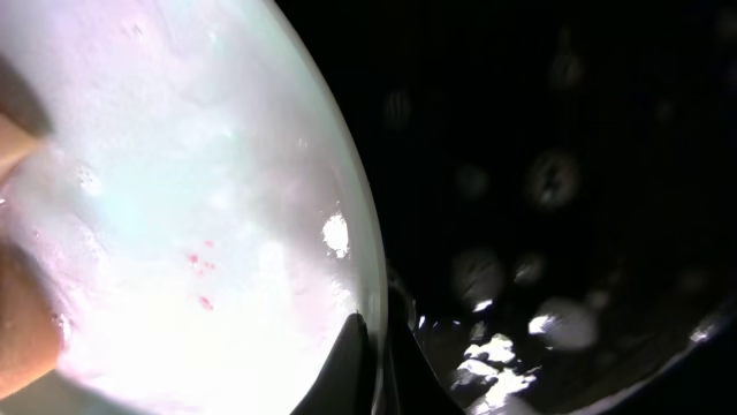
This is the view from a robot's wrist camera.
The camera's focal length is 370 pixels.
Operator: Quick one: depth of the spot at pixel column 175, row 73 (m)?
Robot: 0.099 meters
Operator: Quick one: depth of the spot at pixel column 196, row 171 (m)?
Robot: 0.107 meters
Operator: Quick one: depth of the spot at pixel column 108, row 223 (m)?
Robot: 0.120 meters
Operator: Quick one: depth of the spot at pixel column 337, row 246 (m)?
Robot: 0.104 meters
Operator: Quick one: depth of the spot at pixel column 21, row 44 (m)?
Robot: 0.103 meters
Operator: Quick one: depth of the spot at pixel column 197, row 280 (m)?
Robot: 0.119 meters
